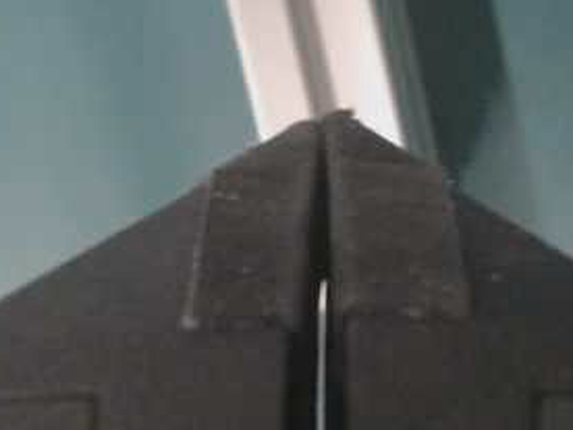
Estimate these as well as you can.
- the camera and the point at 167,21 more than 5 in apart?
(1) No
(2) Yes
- 2
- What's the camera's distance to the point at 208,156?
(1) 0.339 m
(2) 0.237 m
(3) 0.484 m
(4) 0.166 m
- 1
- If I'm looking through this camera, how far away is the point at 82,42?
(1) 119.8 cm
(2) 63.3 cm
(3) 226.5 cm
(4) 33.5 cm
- 4
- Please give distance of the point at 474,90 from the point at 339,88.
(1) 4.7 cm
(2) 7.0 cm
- 1
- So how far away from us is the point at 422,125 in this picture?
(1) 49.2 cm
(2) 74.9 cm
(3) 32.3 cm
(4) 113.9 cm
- 3
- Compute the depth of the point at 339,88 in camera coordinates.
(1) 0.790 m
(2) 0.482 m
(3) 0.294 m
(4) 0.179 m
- 3
